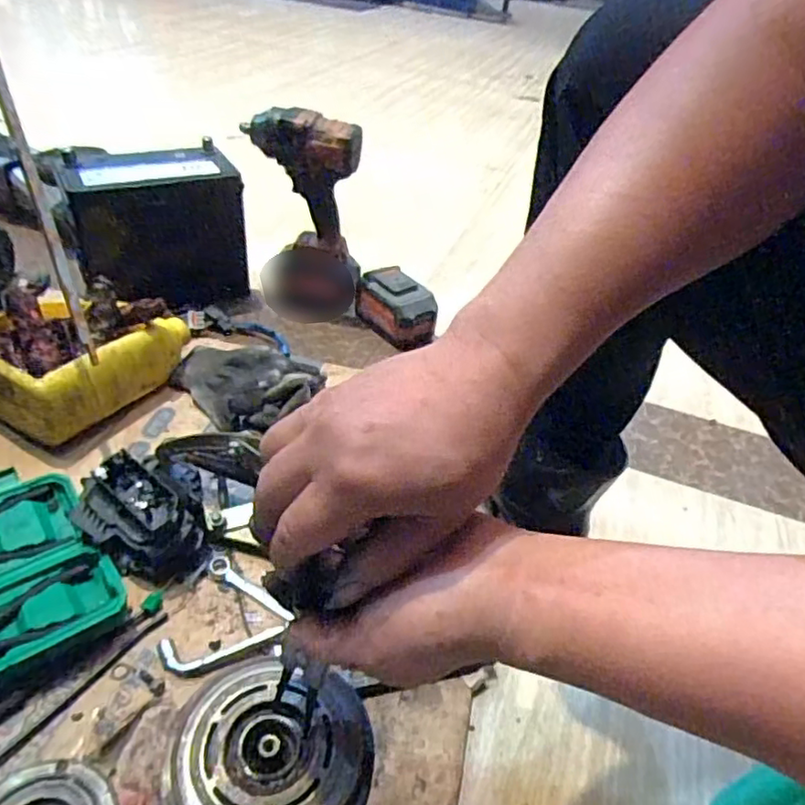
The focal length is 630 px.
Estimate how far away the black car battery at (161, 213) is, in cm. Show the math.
Endpoints: (56, 184), (243, 184)
Physical size ≈ 28.1 cm
Size in pixels = 243 − 56 = 187 px
Depth = focal length × physical size / size in pixels = 630 × 28.1 / 187 = 94.7 cm
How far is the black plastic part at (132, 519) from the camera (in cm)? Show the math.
Endpoints: (99, 465), (203, 571)
Physical size ≈ 14.5 cm
Size in pixels = √((203 − 99)² + (571 − 465)²) = 148 px
Depth = focal length × physical size / size in pixels = 630 × 14.5 / 148 = 61.7 cm
